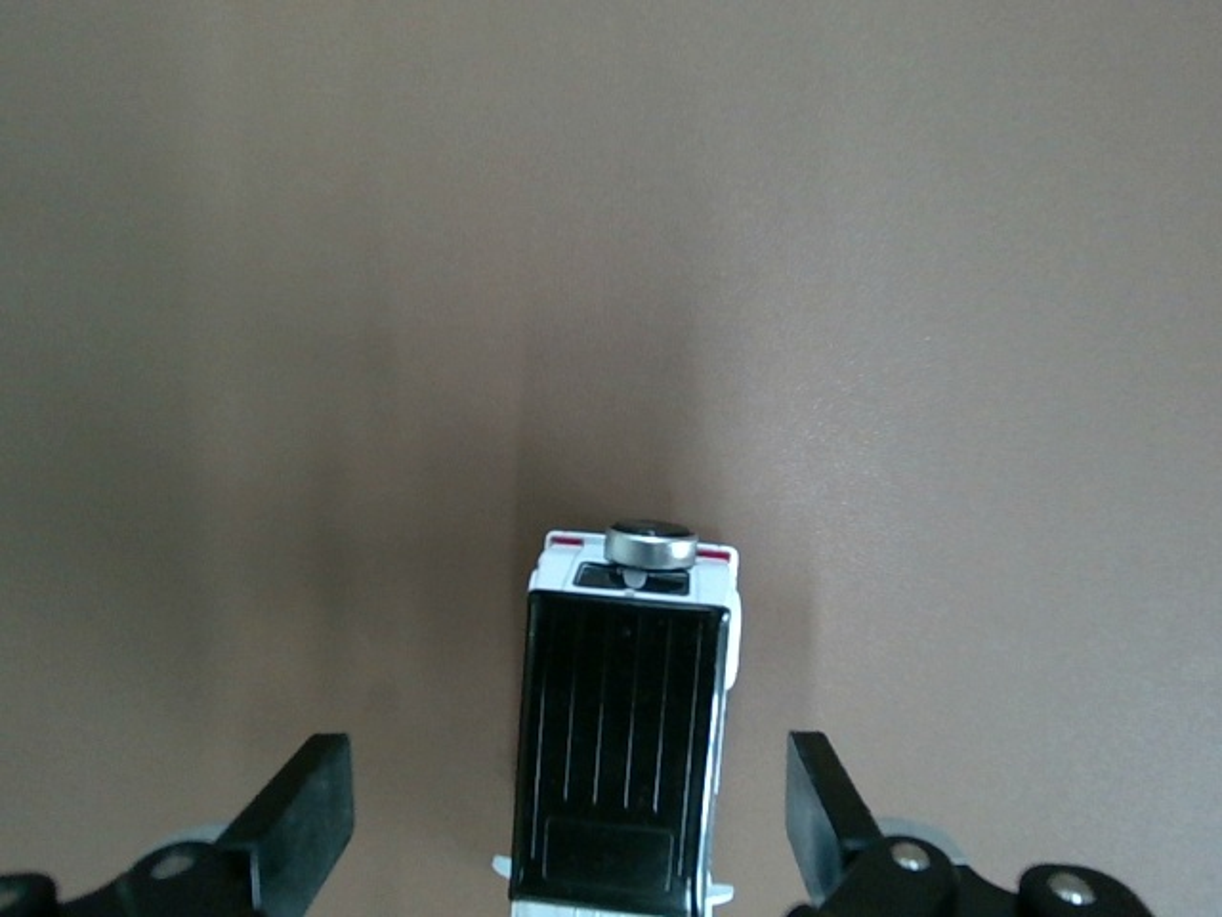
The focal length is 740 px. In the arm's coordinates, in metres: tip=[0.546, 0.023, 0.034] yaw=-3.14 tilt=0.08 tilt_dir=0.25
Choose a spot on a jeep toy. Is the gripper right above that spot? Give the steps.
Jeep toy: pixel (623, 747)
Where the gripper would land: (570, 746)
Offset right in the image ≈ 0.013 m
Offset up in the image ≈ 0.007 m
Image right, in the arm's axes = (cos(yaw), sin(yaw)) = (cos(-3.14), sin(-3.14)) = (-1.000, -0.002)
Image up, in the arm's axes = (-sin(yaw), cos(yaw)) = (0.002, -1.000)
Move = offset right * image right + offset up * image up = 0.013 * (-1.000, -0.002) + 0.007 * (0.002, -1.000) = (-0.013, -0.007) m
New position = tip + move = (0.546, 0.023) + (-0.013, -0.007) = (0.533, 0.016) m
Length of the move = sqrt((-0.013)^2 + (-0.007)^2) = 0.015 m
Lined up (within 0.02 m)? 0.015 < 0.02, so yes
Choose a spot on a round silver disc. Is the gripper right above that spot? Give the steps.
Round silver disc: pixel (652, 547)
Where the gripper would land: (570, 746)
Offset right in the image ≈ 0.019 m
Offset up in the image ≈ 0.044 m
Image right, in the arm's axes = (cos(yaw), sin(yaw)) = (cos(-3.14), sin(-3.14)) = (-1.000, -0.002)
Image up, in the arm's axes = (-sin(yaw), cos(yaw)) = (0.002, -1.000)
Move = offset right * image right + offset up * image up = 0.019 * (-1.000, -0.002) + 0.044 * (0.002, -1.000) = (-0.019, -0.044) m
New position = tip + move = (0.546, 0.023) + (-0.019, -0.044) = (0.527, -0.021) m
Length of the move = sqrt((-0.019)^2 + (-0.044)^2) = 0.048 m
Lined up (within 0.02 m)? 0.048 >= 0.02, so no
